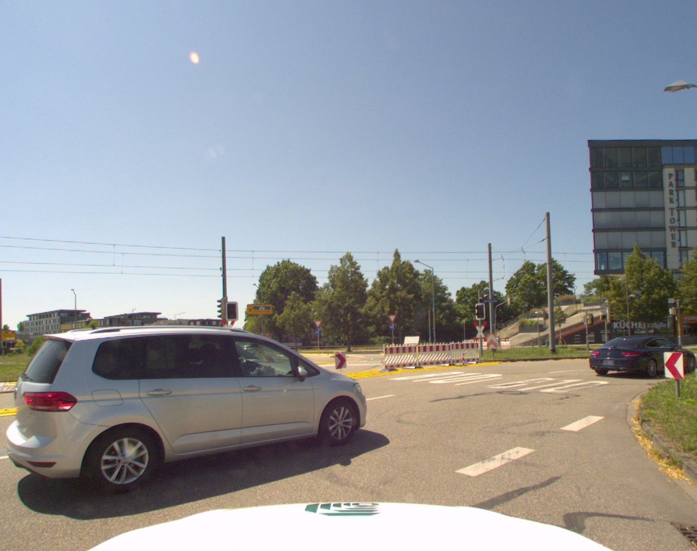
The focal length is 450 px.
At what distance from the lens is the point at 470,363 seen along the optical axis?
72.2 feet

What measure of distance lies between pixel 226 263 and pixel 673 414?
29531mm

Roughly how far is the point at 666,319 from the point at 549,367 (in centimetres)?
4365

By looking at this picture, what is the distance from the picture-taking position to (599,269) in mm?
65996

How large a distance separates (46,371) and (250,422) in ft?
7.14

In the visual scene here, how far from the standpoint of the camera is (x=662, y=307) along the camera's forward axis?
52.2m

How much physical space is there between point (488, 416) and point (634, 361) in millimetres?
9128

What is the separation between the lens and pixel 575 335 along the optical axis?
6478 centimetres

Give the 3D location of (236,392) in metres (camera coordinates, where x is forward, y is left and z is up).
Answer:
(5.17, 1.33, -1.36)

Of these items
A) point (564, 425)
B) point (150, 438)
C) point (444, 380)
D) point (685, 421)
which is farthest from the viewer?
point (444, 380)

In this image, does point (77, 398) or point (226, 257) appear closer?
point (77, 398)

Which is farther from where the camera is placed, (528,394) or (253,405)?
(528,394)

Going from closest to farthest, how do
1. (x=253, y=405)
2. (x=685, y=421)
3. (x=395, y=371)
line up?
(x=253, y=405) < (x=685, y=421) < (x=395, y=371)

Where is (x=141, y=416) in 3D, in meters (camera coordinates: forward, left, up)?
(4.40, 2.11, -1.41)

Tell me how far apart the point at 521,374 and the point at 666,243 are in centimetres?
6508

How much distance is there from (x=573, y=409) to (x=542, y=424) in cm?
185

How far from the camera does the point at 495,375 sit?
1585 cm

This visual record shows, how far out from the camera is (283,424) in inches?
219

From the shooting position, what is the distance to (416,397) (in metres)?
10.5

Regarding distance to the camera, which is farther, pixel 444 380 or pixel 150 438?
pixel 444 380

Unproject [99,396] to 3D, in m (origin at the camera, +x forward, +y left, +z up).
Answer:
(4.18, 2.40, -1.15)

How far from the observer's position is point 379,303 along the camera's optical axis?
5565cm

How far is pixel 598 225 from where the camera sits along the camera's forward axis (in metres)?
66.9
